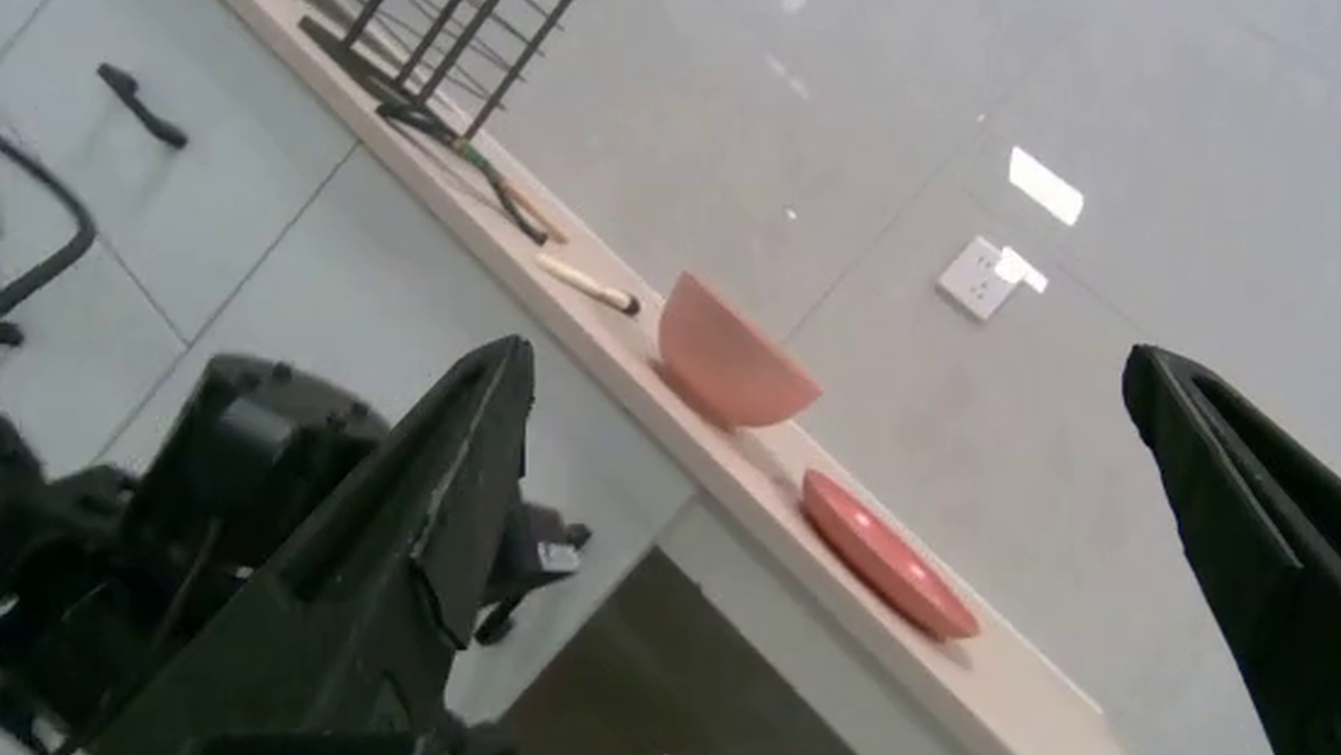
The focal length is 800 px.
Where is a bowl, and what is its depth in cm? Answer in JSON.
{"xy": [726, 371], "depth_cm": 55.4}
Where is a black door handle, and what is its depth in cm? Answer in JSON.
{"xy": [127, 86], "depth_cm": 65.6}
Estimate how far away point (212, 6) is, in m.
0.662
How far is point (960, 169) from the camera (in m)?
1.065
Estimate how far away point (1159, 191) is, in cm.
99.3
